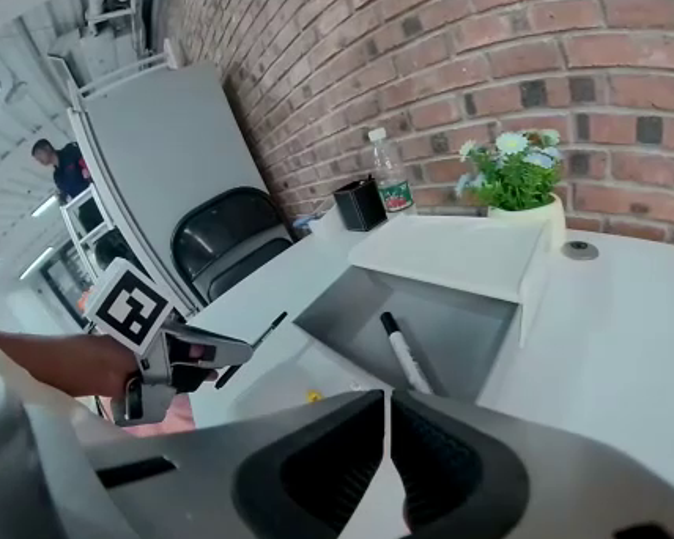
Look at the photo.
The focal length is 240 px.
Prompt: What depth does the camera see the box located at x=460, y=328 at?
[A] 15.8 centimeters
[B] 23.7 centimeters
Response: [B] 23.7 centimeters

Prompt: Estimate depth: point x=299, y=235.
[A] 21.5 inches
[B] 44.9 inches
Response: [B] 44.9 inches

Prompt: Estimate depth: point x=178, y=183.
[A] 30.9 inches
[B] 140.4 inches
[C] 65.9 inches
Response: [A] 30.9 inches

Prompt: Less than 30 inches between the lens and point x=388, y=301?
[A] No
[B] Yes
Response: [B] Yes

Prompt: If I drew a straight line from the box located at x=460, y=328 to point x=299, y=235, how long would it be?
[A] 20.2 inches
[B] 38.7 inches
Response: [B] 38.7 inches

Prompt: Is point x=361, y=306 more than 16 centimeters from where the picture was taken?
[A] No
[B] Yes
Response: [B] Yes

